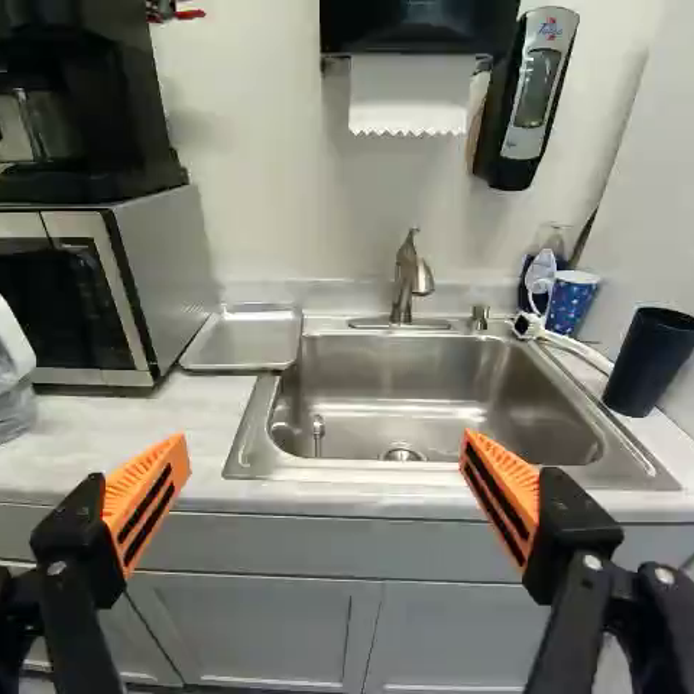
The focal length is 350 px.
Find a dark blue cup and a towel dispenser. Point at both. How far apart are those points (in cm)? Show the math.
Dark blue cup: pixel (655, 362), depth ≈ 52.0 cm
Towel dispenser: pixel (417, 32), depth ≈ 50.8 cm
Difference in the image plane ≈ 61.7 cm
Depth difference = 52.0 - 50.8 = 1.2 cm
Distance = √(difference in the image plane² + depth difference²) = √(61.7² + 1.2²) = 61.7 cm
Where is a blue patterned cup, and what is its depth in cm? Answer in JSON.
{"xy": [573, 304], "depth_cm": 75.9}
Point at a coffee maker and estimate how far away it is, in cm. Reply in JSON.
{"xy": [33, 123], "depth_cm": 53.5}
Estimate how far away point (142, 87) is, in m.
0.574
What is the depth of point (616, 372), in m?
0.579
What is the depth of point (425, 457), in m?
0.790
